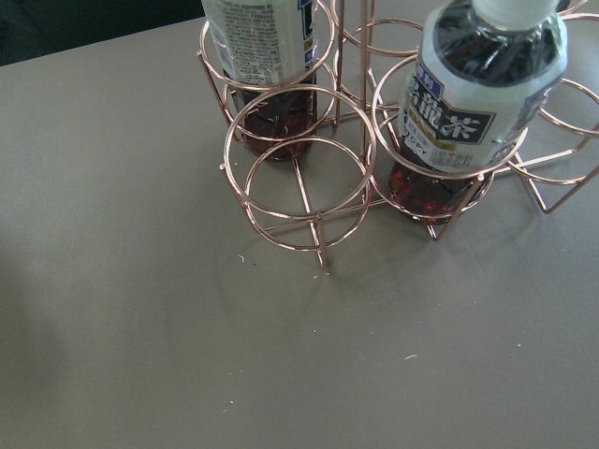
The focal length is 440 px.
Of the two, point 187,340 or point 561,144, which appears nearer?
point 187,340

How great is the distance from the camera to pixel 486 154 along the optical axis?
0.756ft

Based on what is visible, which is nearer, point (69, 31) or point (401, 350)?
point (401, 350)

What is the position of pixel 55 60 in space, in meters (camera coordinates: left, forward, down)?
(0.249, 0.442, -0.170)

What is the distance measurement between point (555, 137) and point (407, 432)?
270mm

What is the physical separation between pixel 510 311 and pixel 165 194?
0.292 metres

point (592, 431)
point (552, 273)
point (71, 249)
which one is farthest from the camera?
point (71, 249)

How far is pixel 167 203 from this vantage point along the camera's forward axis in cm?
37.4

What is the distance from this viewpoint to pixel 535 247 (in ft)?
1.106

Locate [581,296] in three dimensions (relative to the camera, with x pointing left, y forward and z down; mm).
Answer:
(-209, 322, 51)

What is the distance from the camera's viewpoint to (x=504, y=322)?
0.319 meters

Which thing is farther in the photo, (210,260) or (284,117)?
(210,260)

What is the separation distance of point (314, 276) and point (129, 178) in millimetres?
187

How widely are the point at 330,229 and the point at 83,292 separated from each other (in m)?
0.206

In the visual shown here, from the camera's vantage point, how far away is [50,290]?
353mm

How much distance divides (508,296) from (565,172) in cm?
12.1

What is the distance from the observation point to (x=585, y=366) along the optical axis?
30.4cm

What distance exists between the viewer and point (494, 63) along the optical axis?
18.1 centimetres

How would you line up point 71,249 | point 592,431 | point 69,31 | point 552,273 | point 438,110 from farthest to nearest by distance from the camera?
point 69,31 → point 71,249 → point 552,273 → point 592,431 → point 438,110

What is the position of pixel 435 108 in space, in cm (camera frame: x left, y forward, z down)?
(-6.6, 21.1, -5.7)

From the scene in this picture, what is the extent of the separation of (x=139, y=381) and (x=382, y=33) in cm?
37.7

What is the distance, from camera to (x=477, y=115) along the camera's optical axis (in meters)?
0.199

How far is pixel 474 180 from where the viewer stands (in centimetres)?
25.1
